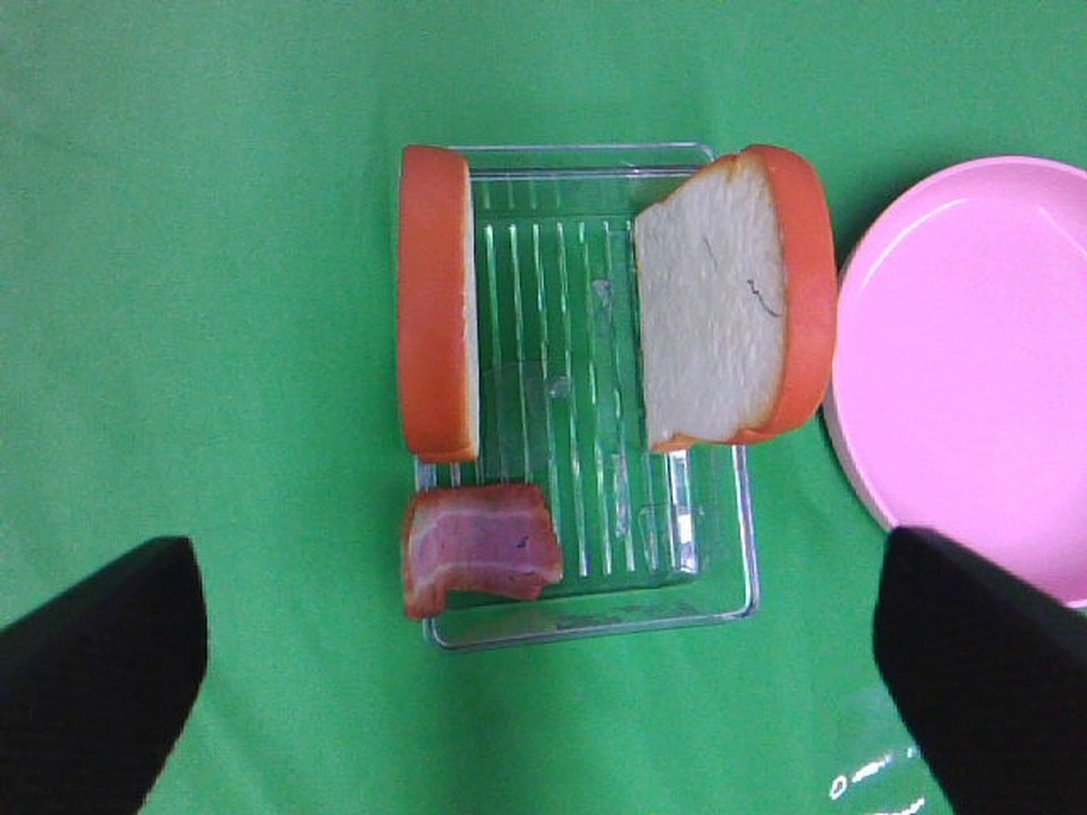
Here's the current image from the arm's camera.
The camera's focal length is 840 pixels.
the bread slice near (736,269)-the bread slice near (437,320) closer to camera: bread slice near (437,320)
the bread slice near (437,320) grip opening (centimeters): 2.3
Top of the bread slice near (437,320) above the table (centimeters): 13.4
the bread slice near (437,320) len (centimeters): 9.7
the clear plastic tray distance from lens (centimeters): 38.1
